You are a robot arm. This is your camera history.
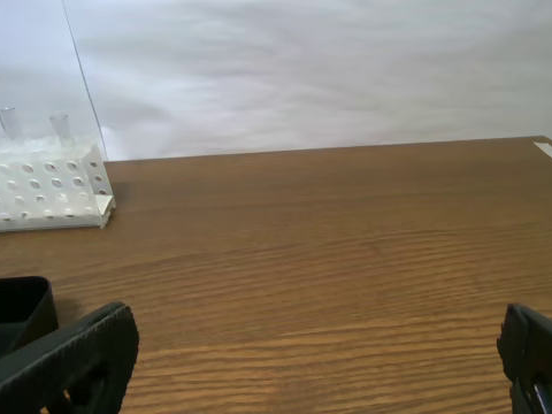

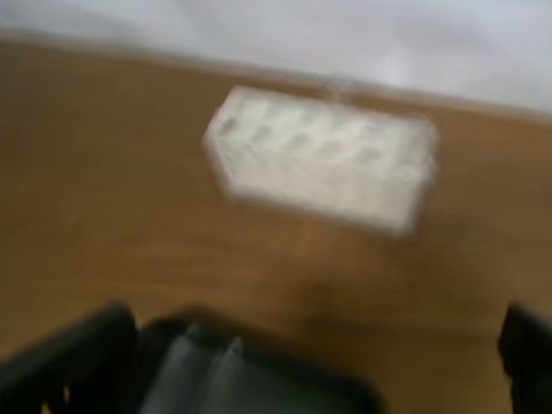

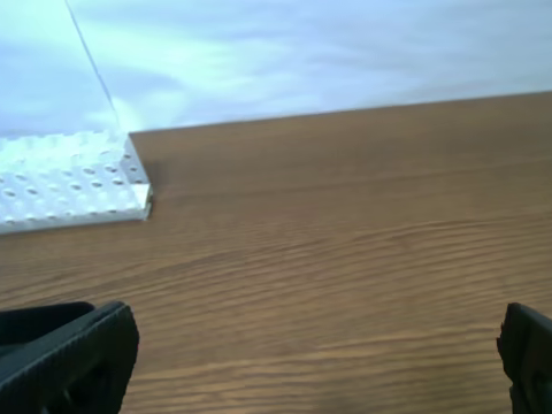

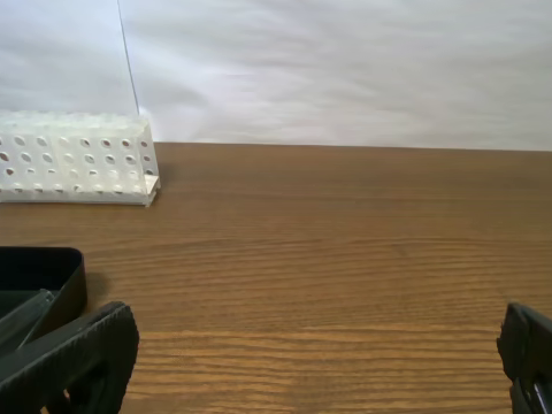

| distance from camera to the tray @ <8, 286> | 317 mm |
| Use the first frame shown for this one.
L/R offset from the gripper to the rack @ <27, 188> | left 333 mm |
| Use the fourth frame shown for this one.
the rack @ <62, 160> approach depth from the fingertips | 290 mm |
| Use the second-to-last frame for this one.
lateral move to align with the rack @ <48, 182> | left 301 mm |
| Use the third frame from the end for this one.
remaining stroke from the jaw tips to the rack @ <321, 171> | 213 mm |
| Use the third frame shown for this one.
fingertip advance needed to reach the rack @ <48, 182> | 257 mm |
